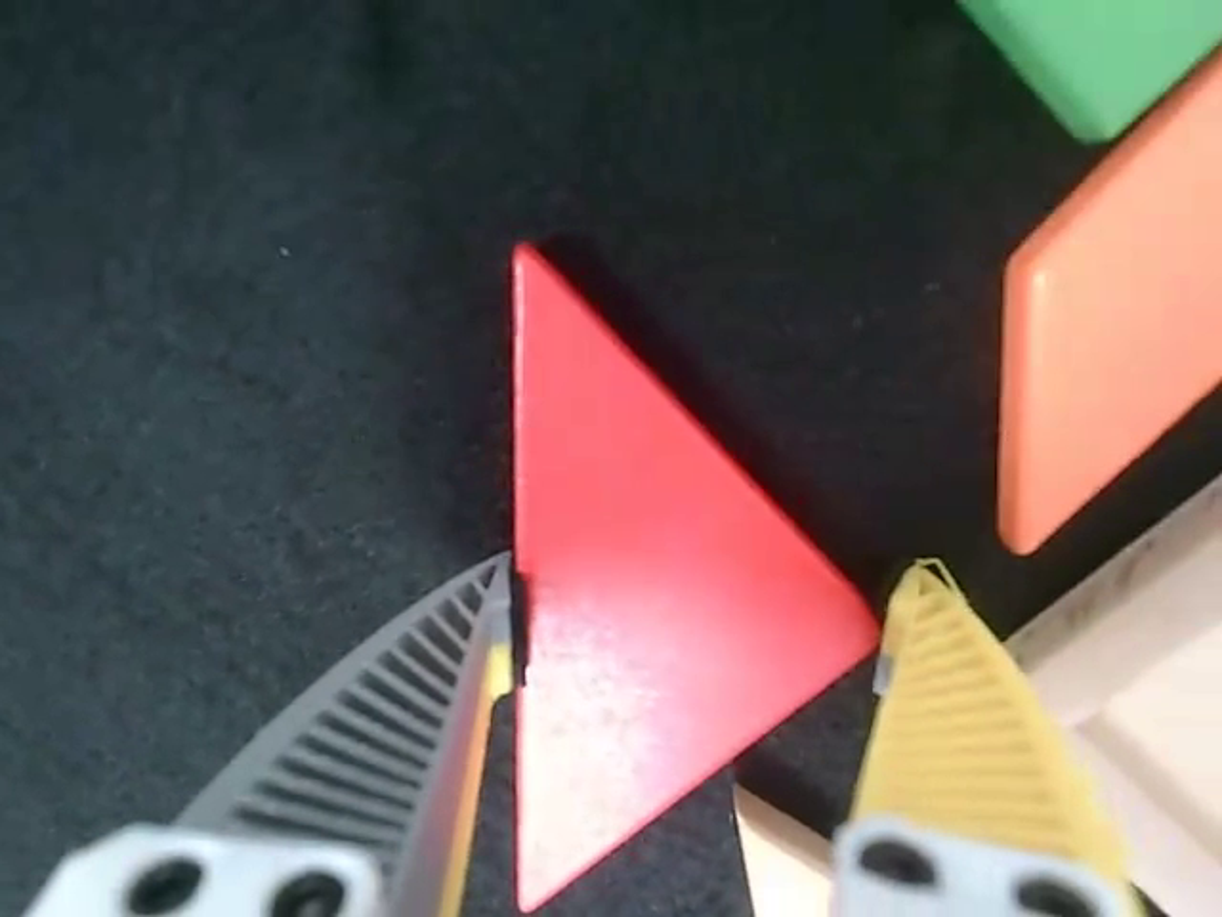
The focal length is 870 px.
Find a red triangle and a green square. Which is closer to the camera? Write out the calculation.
Red triangle: at (648, 633), depth ≈ 12.0 cm
Green square: at (1108, 58), depth ≈ 8.7 cm
Compare the depths: 8.7 < 12.0
Closer to the camera: green square
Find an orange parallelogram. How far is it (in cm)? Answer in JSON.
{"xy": [1116, 363], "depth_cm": 9.8}
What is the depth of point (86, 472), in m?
0.120
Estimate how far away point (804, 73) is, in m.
0.096
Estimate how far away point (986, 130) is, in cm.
9.6
